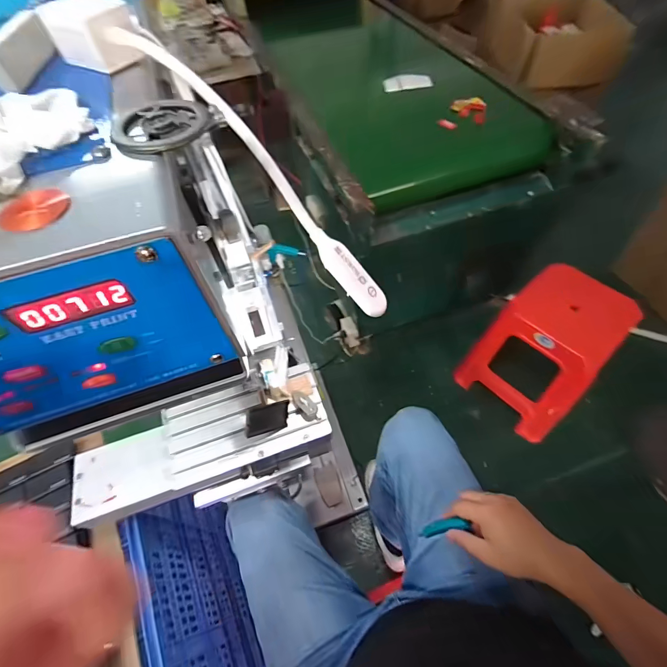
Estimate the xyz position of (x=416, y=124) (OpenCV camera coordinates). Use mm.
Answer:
(273, -685, 1160)

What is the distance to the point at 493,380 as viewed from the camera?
48.63 inches

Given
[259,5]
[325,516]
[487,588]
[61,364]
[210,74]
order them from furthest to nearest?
[259,5]
[210,74]
[325,516]
[487,588]
[61,364]

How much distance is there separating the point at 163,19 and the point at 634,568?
106.70 inches

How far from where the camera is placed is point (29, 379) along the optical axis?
0.204 metres

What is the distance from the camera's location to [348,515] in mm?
1113

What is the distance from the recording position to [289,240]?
2.179m

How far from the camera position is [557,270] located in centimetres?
106.7

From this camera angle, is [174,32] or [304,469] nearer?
[304,469]

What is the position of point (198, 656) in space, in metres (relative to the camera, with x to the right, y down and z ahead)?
(-0.241, 0.574, 0.630)

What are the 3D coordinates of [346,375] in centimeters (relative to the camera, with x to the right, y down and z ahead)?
(5.4, 17.4, 146.2)

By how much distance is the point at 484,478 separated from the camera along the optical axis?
1.329 meters

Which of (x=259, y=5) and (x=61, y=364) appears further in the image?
(x=259, y=5)

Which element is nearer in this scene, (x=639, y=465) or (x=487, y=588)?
(x=487, y=588)

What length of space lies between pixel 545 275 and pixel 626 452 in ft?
2.351

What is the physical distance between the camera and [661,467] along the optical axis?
53.48 inches

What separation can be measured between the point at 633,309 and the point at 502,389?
0.438m

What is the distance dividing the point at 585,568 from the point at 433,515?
0.226 metres

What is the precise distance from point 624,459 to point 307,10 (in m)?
2.532

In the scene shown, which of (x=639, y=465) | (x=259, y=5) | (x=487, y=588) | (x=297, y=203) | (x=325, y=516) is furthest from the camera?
(x=259, y=5)

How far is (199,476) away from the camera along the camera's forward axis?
51.9 centimetres

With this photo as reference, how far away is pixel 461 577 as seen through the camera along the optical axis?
1.811 feet

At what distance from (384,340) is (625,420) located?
3.029 feet
